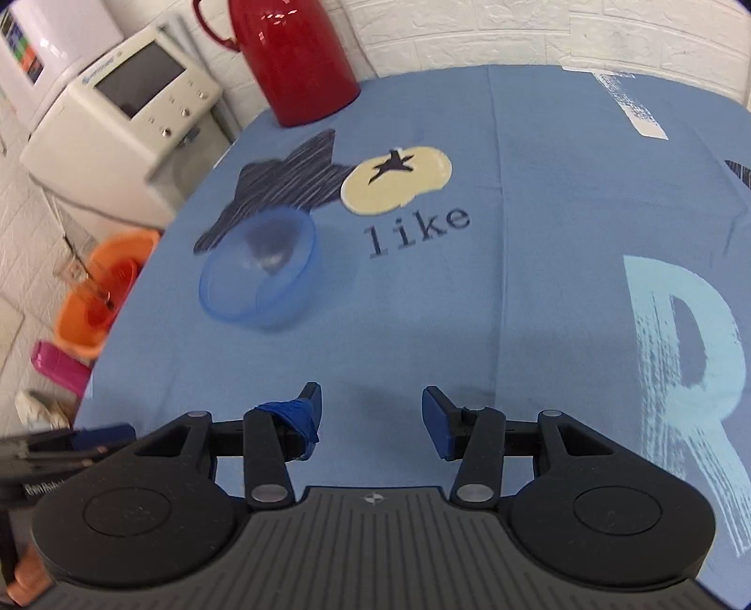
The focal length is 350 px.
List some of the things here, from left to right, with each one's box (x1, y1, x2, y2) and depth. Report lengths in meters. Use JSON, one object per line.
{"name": "white machine with screen", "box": [21, 27, 229, 239], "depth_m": 0.389}
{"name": "orange plastic bowl", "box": [54, 229, 161, 359], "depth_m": 0.567}
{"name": "red pitcher", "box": [192, 0, 360, 127], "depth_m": 0.370}
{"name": "blue translucent bowl", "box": [199, 207, 320, 328], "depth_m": 0.298}

